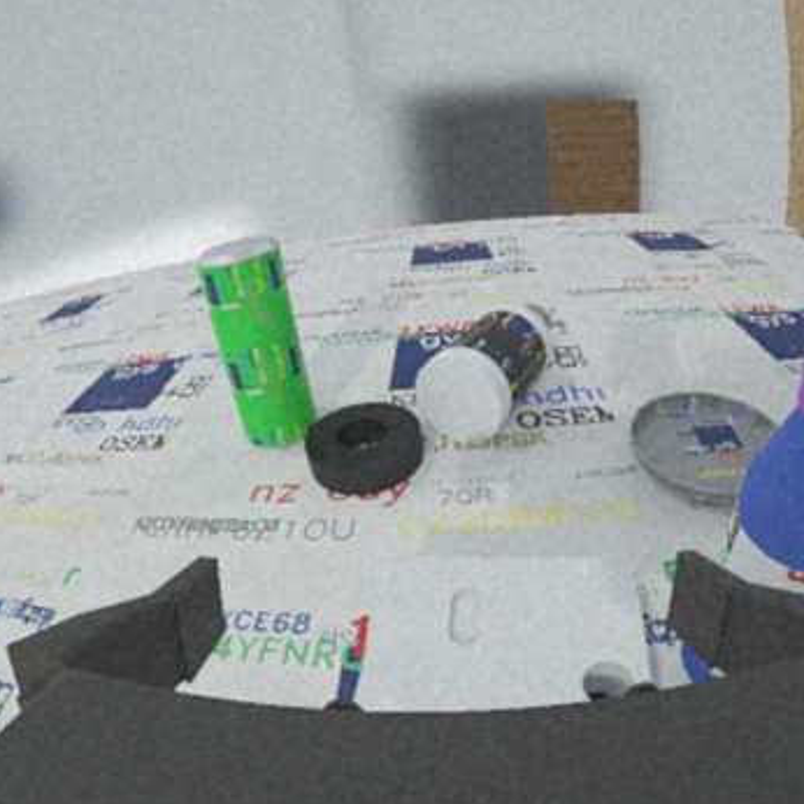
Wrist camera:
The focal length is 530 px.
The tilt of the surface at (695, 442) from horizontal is 0 degrees.
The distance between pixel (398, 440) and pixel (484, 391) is 5.7 cm.
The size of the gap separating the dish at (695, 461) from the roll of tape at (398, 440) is 12.3 cm.
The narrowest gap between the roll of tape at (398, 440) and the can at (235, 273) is 1.3 cm.
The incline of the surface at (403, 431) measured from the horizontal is 0 degrees.
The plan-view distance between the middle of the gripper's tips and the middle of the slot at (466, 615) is 5.0 cm.
